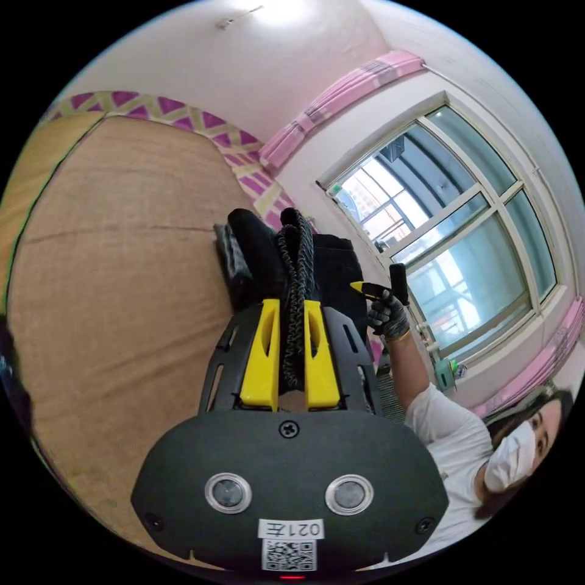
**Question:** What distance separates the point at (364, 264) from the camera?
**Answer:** roughly 1.3 m

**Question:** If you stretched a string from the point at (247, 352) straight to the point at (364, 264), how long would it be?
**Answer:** roughly 1.4 m

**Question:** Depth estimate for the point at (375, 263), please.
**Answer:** roughly 1.3 m

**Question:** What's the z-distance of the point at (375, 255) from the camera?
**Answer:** roughly 1.3 m

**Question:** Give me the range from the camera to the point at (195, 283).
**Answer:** roughly 0.4 m

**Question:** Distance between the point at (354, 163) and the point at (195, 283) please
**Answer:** roughly 1.7 m

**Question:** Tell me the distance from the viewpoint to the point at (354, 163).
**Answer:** roughly 1.2 m

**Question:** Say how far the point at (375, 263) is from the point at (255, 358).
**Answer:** roughly 1.4 m

